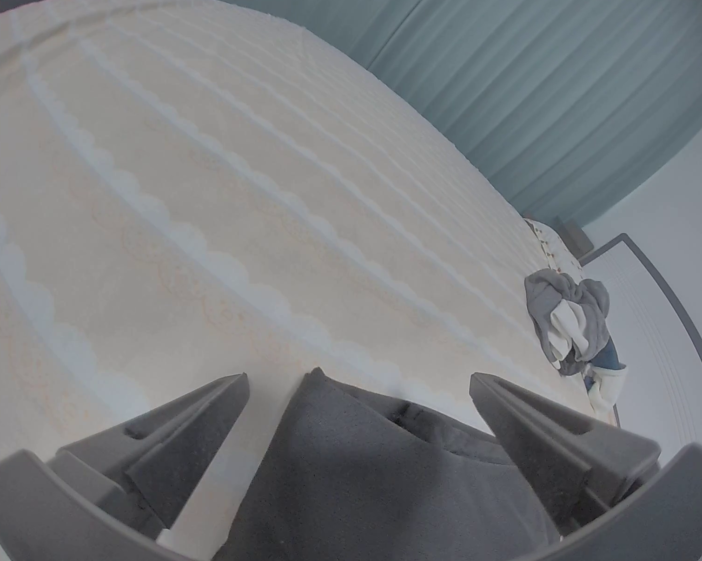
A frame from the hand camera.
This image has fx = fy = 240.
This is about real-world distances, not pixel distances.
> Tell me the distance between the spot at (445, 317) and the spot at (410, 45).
The distance is about 150.4 cm.
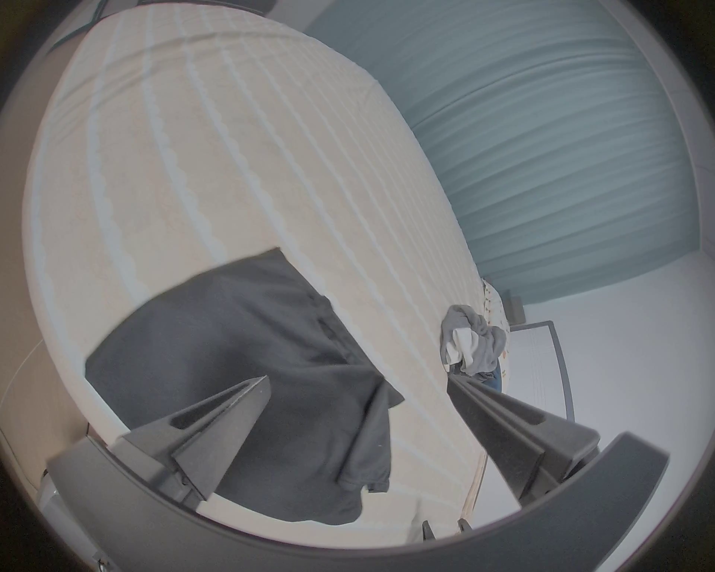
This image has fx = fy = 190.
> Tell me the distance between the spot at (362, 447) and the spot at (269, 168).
The distance is about 36.1 cm.
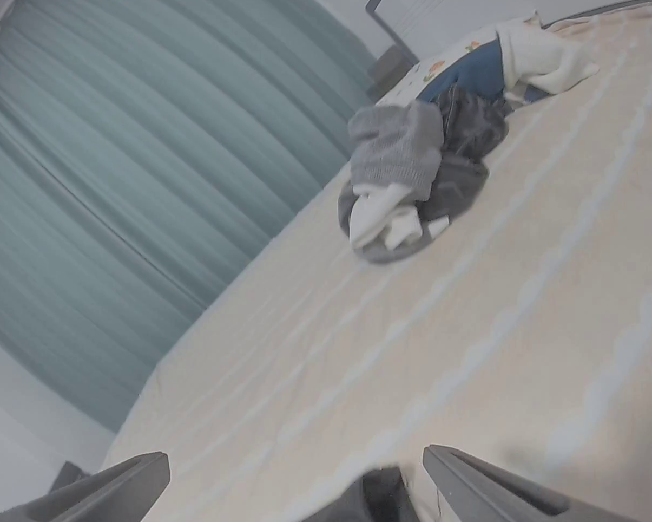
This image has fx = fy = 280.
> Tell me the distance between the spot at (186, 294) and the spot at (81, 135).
The distance is about 115.1 cm.
